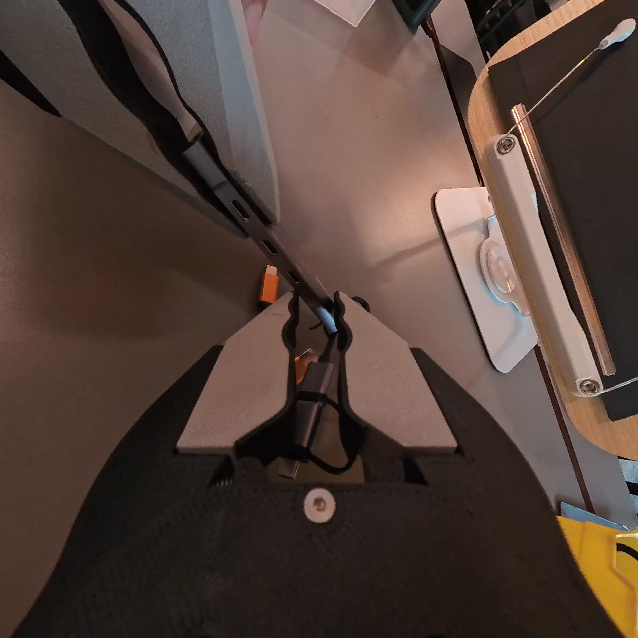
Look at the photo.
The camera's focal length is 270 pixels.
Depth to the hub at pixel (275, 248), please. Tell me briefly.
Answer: Measured from the camera, the hub at pixel (275, 248) is 11.2 centimetres away.
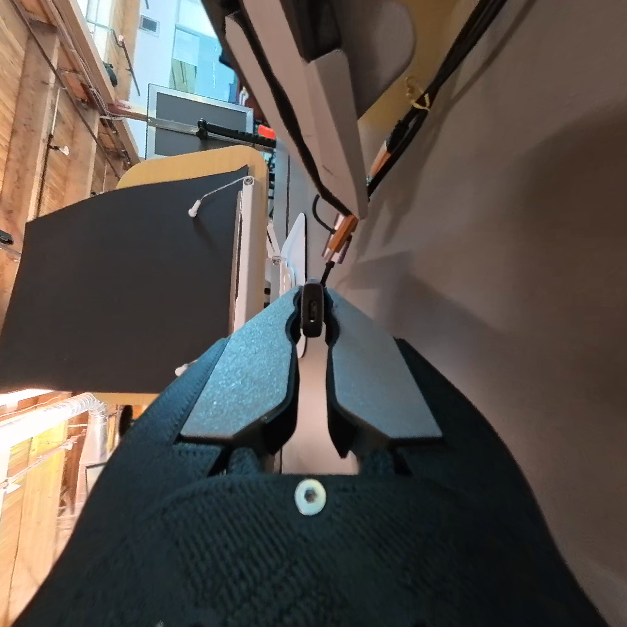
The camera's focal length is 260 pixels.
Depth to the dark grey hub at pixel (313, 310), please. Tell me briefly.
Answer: Measured from the camera, the dark grey hub at pixel (313, 310) is 10.9 centimetres away.
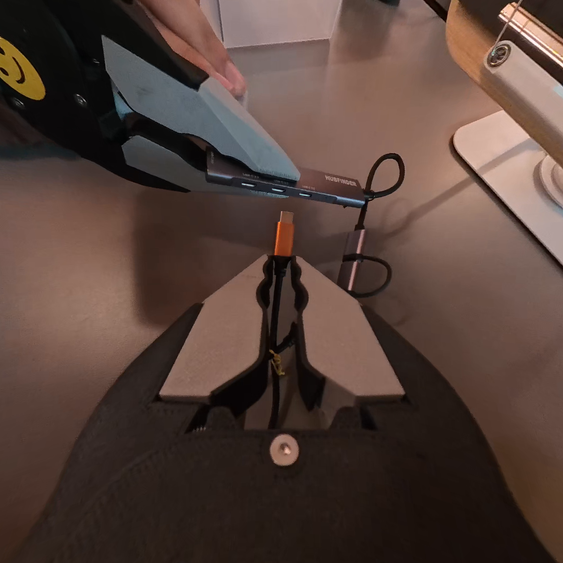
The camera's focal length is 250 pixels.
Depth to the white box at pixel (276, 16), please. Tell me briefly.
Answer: Measured from the camera, the white box at pixel (276, 16) is 26.7 centimetres away.
